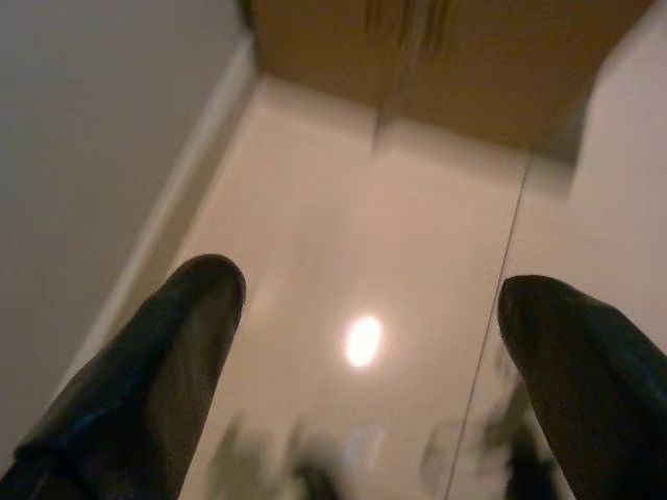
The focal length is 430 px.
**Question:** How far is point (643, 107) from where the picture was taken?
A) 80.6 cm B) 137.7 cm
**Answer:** A

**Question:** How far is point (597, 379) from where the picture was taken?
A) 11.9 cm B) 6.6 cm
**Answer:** B

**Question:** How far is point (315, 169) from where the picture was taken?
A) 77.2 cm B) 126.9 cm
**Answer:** A

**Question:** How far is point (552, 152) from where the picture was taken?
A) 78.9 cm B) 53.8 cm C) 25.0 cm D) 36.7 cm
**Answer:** A

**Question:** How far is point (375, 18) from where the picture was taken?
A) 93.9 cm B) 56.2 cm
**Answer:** B

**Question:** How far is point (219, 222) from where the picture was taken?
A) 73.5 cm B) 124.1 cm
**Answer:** A

